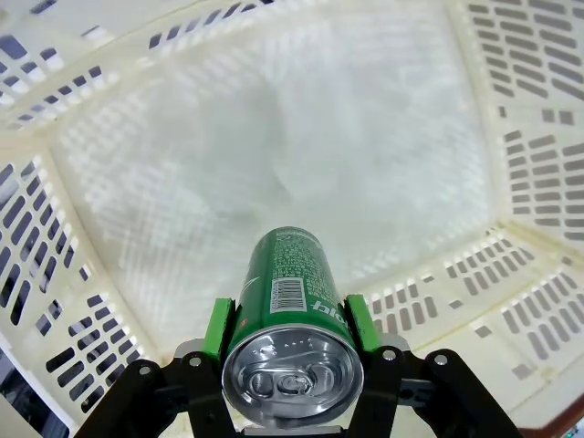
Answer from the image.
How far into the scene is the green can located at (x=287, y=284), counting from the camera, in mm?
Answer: 131 mm
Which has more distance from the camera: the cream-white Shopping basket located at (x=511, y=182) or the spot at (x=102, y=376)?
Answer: the cream-white Shopping basket located at (x=511, y=182)
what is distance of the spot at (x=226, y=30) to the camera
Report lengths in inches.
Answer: 7.9 in
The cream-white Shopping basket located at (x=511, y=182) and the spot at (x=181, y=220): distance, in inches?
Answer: 11.4 in
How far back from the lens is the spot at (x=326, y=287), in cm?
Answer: 13.9 cm
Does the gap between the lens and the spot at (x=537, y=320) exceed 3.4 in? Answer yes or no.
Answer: yes
